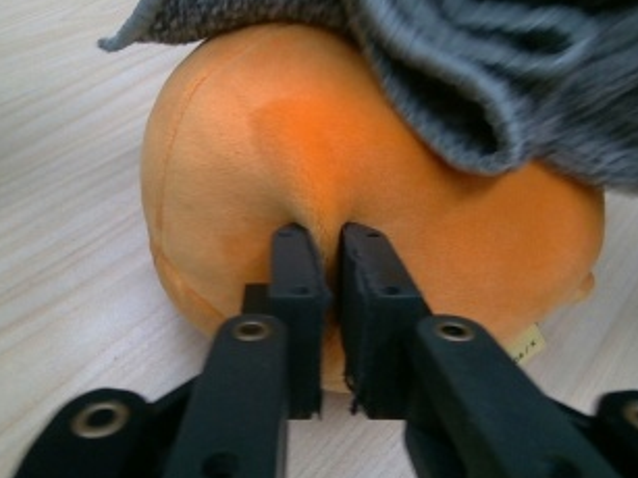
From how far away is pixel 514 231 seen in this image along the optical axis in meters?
0.11

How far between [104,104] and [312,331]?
20.3cm

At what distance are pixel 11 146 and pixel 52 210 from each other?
48mm

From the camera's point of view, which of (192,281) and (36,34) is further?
(36,34)

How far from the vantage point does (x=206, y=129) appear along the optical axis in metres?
0.09

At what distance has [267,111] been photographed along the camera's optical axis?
91 millimetres

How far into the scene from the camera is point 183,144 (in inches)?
3.68

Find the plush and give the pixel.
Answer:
(283, 165)

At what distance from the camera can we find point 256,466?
48mm

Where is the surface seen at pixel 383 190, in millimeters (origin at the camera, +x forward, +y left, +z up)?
(98, -14, 11)

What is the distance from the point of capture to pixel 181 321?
0.16 meters

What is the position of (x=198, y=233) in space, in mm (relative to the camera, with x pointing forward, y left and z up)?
(98, 27, 1)

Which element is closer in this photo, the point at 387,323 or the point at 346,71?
the point at 387,323

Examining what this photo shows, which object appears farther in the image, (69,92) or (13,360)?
(69,92)

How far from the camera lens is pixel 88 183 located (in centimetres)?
19.3

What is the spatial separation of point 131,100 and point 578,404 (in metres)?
0.24

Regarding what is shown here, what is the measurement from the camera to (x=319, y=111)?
0.307ft

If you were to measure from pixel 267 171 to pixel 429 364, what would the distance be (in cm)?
4.8
